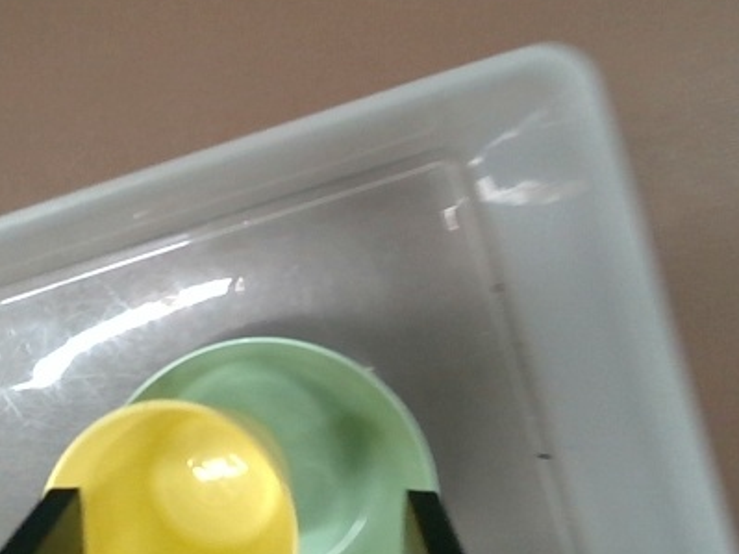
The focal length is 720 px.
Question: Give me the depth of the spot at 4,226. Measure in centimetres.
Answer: About 18.0 centimetres from the camera.

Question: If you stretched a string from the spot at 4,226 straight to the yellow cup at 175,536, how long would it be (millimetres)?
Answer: It's about 151 millimetres.

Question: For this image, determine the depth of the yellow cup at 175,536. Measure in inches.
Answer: The camera is 10.8 inches from the yellow cup at 175,536.

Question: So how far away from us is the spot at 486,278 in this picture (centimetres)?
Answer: 29.9 centimetres from the camera.

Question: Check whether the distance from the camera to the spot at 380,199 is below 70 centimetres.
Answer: yes

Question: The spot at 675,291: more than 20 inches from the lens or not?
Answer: no

